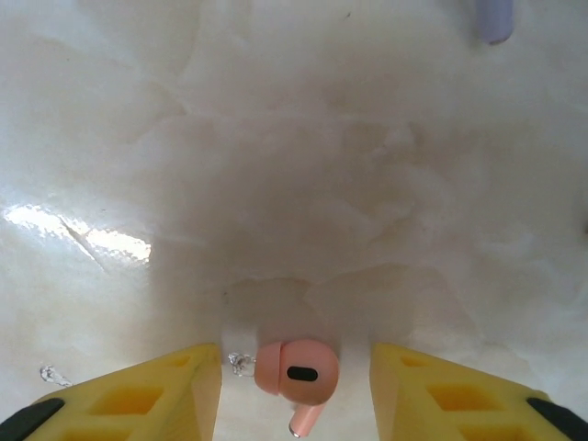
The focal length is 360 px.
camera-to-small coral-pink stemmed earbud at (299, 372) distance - 3.4 inches.
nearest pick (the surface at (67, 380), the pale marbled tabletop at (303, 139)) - The pale marbled tabletop at (303, 139).
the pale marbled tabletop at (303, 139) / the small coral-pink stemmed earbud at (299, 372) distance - 2.1 inches.
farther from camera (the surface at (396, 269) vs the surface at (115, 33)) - The surface at (396, 269).
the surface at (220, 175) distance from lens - 3.1 inches.
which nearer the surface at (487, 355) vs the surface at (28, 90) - The surface at (28, 90).
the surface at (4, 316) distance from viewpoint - 3.5 inches.
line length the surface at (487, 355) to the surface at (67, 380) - 4.5 inches.
